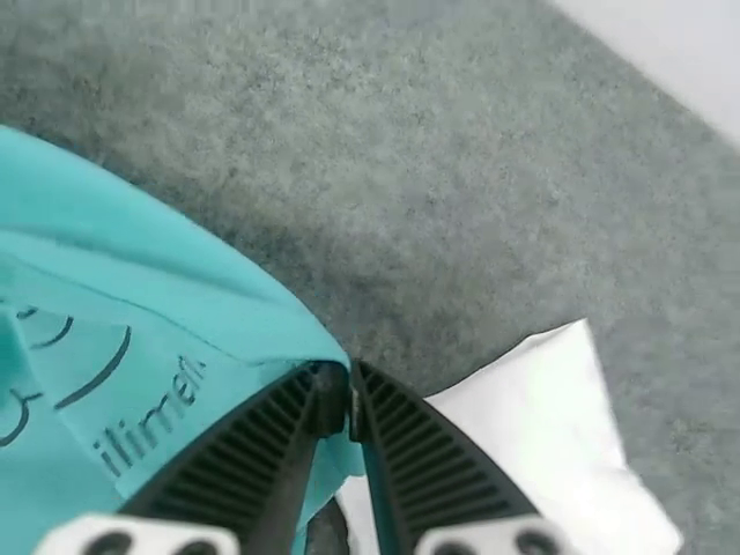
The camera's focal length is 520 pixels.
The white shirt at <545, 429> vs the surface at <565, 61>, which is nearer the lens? The white shirt at <545, 429>.
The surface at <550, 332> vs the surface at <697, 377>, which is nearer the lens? The surface at <550, 332>.
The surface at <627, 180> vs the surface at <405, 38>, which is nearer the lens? The surface at <405, 38>.
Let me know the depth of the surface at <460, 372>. 31.0 centimeters.
